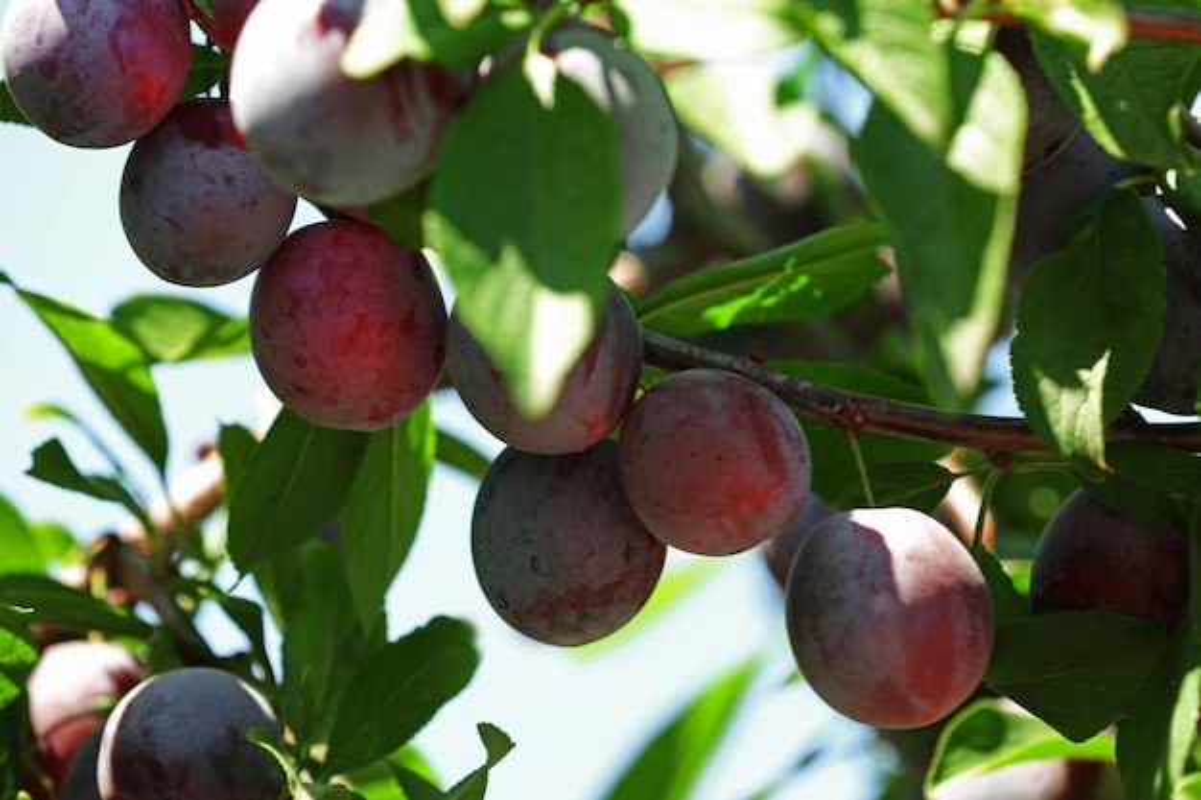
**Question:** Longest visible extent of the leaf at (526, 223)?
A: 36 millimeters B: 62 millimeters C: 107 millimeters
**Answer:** B: 62 millimeters

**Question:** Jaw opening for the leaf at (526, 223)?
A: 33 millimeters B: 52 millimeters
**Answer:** A: 33 millimeters

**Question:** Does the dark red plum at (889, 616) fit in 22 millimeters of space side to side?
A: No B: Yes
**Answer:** A: No

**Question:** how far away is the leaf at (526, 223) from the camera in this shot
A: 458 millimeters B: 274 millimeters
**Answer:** A: 458 millimeters

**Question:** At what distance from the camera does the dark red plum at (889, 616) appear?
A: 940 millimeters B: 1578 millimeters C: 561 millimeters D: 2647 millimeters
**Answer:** C: 561 millimeters

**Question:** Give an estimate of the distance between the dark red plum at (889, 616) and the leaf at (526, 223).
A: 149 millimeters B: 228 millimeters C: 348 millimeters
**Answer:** A: 149 millimeters

